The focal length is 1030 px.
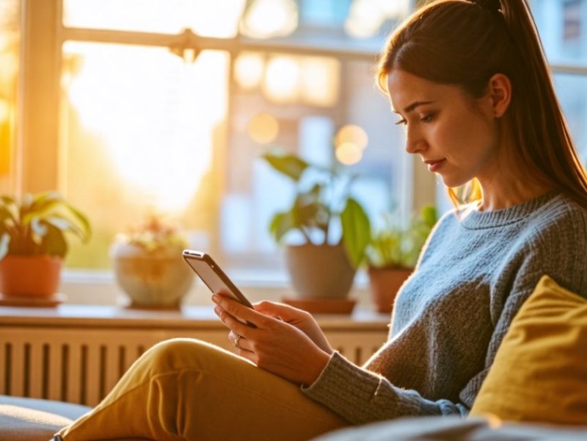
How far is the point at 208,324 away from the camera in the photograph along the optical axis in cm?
277

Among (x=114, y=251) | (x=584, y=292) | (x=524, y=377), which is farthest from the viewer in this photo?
(x=114, y=251)

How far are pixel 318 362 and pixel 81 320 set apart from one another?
125 cm

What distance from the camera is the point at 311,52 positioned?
3283 mm

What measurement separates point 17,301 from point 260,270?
2.66ft

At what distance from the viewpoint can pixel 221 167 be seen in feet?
10.6

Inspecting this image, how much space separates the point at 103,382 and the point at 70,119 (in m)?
0.86

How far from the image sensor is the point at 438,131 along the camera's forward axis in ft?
6.01

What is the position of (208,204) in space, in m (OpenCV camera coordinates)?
(-0.27, -0.05, 3.25)

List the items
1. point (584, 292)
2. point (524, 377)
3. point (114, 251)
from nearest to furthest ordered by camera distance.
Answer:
point (524, 377) → point (584, 292) → point (114, 251)

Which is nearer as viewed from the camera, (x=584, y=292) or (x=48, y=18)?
(x=584, y=292)

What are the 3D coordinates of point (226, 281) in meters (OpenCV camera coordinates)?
(-0.11, 0.10, 1.70)

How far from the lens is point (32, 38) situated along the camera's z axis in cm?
307

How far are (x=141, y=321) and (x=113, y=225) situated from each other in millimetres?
571

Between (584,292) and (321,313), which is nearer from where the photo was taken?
(584,292)

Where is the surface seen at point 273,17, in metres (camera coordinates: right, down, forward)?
(-0.06, -0.64, 3.27)

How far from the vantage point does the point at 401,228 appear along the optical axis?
10.4 feet

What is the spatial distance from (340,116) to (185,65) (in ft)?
1.80

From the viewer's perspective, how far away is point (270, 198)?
11.0ft

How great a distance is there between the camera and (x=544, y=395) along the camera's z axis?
4.24 feet

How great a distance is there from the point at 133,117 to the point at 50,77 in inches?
11.6

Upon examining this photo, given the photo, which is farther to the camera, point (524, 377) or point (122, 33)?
point (122, 33)

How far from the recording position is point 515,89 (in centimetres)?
182
